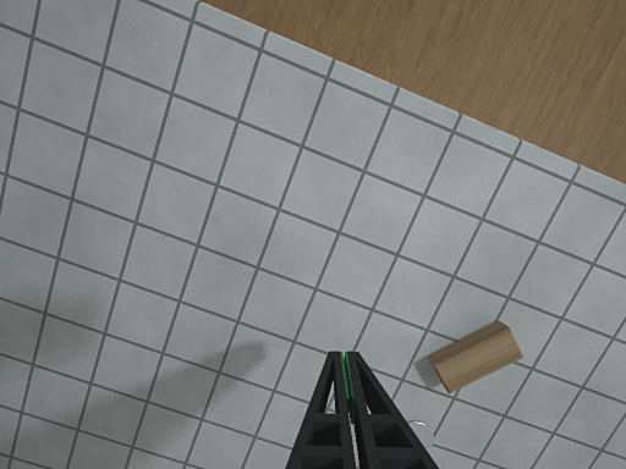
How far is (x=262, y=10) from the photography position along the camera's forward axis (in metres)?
0.729

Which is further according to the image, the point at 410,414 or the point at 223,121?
the point at 410,414

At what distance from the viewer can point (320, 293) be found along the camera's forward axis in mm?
144

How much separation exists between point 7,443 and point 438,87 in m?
0.997

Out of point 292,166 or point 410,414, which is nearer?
point 292,166

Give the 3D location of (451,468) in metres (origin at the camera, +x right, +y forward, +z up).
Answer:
(0.088, 0.164, -0.148)

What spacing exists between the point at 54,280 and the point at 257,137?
137 millimetres

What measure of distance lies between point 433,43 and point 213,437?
982 millimetres

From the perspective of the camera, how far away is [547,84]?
764 millimetres

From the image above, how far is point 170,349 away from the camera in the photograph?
15.0 centimetres

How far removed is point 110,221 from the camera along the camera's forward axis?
137 mm

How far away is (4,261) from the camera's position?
14.1 cm

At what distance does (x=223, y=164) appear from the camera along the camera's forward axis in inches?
5.23

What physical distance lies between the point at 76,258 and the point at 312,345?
0.454 feet

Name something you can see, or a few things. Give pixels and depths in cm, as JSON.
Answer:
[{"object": "block", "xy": [476, 356], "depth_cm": 14.0}]

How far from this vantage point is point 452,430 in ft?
0.523

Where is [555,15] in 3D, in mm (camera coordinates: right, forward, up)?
(688, 734, 622)

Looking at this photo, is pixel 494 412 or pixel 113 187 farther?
pixel 494 412
